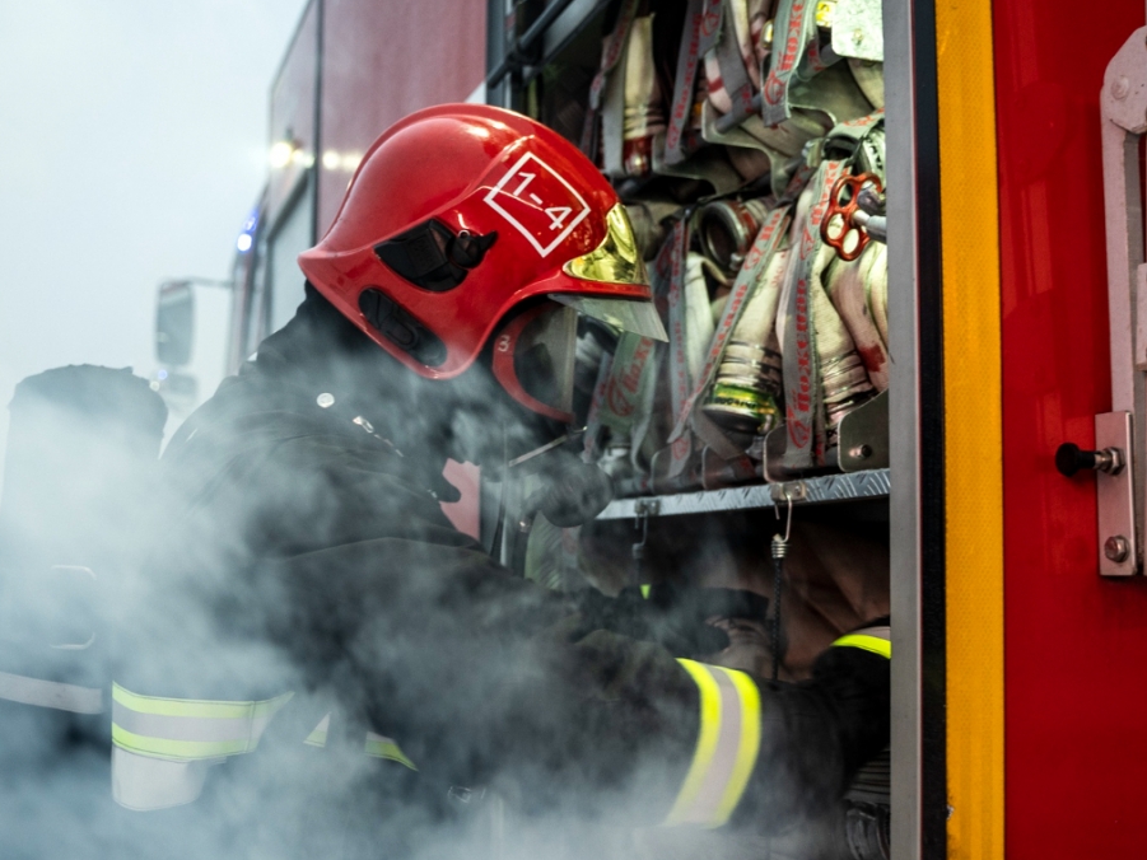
Operator: Quick check: width of the red fire helmet (feet)?
Robot: 0.8
Operator: which is deeper the silver reflective band located at (x=38, y=691) or the yellow reflective stripe located at (x=190, y=724)
Robot: silver reflective band
Operator: More than 0.17 ft wide: is that true of the helmet number decal?
Robot: yep
Operator: How far is the helmet number decal from me, looking through this camera (feet)?
Robot: 4.5
